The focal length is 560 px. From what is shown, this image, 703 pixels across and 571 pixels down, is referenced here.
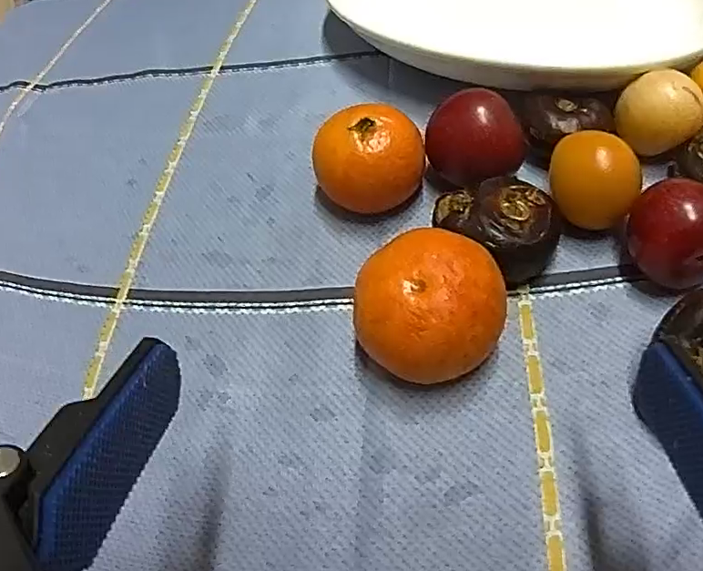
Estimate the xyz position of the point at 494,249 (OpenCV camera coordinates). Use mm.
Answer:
(48, -11, 184)

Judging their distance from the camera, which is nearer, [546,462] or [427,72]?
[546,462]

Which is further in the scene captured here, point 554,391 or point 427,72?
point 427,72

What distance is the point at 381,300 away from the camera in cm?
15.9

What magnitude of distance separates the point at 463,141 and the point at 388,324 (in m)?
0.09

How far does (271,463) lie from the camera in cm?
17.0

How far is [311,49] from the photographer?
31.7 cm

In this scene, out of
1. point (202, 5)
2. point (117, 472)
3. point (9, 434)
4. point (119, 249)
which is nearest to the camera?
point (117, 472)

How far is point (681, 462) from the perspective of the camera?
3.49 inches

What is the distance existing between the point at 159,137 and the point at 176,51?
9.9 cm

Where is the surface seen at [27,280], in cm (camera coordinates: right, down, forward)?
(-15.2, 0.4, 23.2)

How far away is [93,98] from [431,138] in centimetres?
23.4

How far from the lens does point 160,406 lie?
109 mm

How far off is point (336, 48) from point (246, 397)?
22.0 centimetres

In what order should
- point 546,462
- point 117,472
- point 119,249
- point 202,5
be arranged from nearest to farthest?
point 117,472 < point 546,462 < point 119,249 < point 202,5

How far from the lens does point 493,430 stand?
0.17 m

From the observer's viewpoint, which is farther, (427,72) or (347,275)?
(427,72)

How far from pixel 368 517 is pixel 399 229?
0.11 meters

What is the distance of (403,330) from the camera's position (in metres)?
0.15

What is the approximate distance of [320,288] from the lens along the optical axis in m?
0.21

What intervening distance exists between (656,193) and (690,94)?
6.7 cm

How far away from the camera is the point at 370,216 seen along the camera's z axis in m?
0.23

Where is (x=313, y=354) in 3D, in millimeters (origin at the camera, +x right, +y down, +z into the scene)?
(-13, 24, 192)
